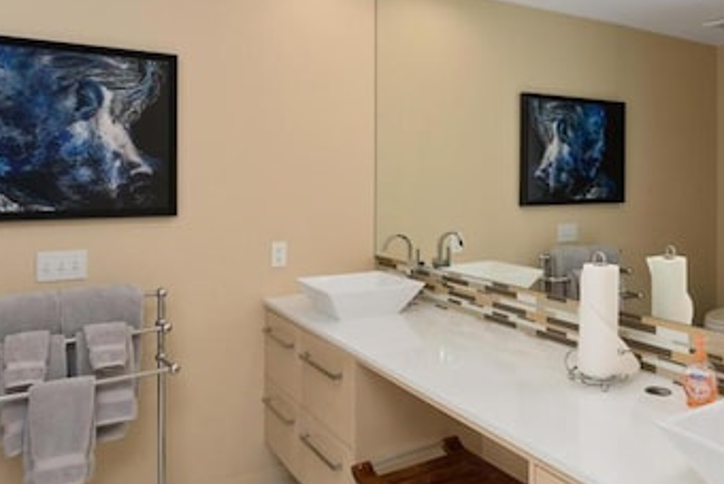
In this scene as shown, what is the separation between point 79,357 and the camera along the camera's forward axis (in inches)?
97.9

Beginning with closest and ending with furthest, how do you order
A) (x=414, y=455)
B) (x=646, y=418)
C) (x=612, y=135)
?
(x=646, y=418) → (x=612, y=135) → (x=414, y=455)

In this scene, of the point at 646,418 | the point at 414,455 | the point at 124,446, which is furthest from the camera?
the point at 124,446

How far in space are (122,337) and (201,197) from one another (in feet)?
2.07

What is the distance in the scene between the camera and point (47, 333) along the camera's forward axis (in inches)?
94.9

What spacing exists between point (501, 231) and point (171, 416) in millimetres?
1545

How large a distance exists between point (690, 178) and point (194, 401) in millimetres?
2191

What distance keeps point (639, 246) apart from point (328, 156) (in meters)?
1.62

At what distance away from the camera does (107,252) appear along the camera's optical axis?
2706 millimetres

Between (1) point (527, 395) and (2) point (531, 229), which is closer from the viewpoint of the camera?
(1) point (527, 395)

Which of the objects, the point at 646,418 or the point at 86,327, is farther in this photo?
the point at 86,327

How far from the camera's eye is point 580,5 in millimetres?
2041

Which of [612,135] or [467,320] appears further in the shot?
[467,320]

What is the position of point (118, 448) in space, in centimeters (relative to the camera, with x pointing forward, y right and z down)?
(284, -91, 78)

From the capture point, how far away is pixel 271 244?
297 cm

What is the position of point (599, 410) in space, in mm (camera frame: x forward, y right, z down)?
(1532, 578, 405)

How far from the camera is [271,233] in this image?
2964 mm

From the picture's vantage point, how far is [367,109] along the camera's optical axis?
3.08 m

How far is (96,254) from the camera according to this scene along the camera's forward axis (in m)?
2.69

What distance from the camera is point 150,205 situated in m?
2.72

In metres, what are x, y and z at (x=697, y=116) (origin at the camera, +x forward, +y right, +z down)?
(1.58, 0.91, -0.34)

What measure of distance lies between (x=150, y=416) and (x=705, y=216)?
7.48ft

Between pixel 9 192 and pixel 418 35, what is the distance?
66.2 inches
